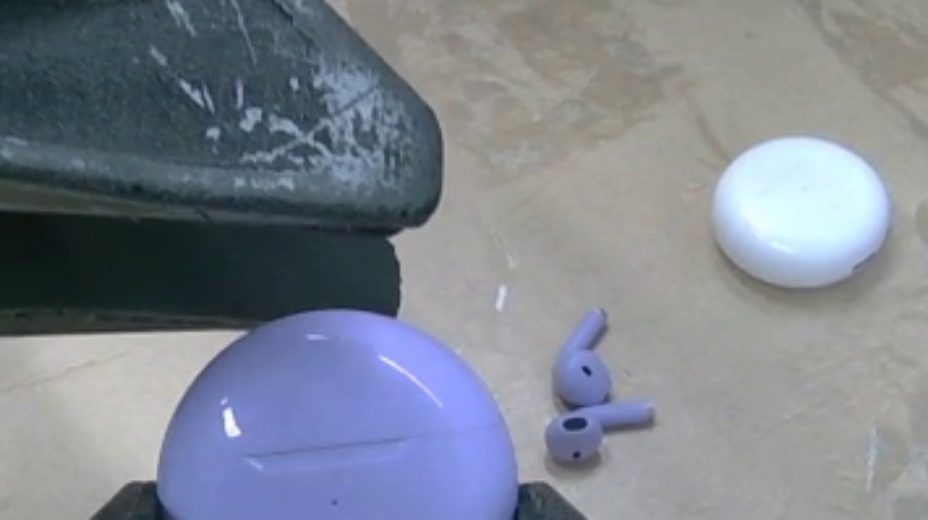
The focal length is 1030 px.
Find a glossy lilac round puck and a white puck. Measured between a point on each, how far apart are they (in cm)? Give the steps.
Glossy lilac round puck: pixel (341, 461), depth ≈ 13.1 cm
White puck: pixel (798, 199), depth ≈ 29.6 cm
Difference across the image ≈ 14.6 cm
Depth difference = 29.6 − 13.1 = 16.5 cm
Distance = √(difference across the image² + depth difference²) = √(14.6² + 16.5²) = 22.0 cm
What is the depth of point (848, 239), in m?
0.29
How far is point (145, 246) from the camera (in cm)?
15.7
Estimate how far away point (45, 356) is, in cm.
33.6
